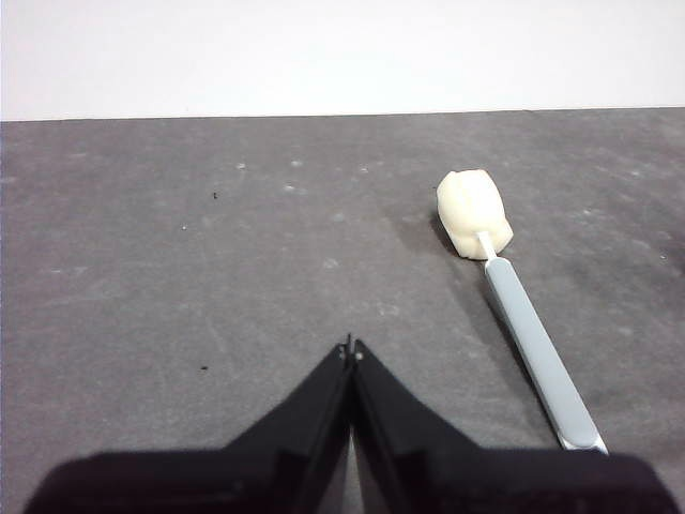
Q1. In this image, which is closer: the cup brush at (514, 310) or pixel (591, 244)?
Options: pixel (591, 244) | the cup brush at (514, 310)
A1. the cup brush at (514, 310)

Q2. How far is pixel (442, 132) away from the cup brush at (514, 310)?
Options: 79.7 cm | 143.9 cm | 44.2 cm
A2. 44.2 cm

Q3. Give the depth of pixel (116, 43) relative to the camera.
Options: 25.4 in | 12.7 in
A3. 25.4 in

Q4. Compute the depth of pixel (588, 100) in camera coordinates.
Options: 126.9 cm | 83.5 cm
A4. 83.5 cm

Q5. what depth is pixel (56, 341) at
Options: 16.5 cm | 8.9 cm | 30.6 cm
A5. 30.6 cm

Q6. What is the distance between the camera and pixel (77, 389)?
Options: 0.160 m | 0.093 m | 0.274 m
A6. 0.274 m

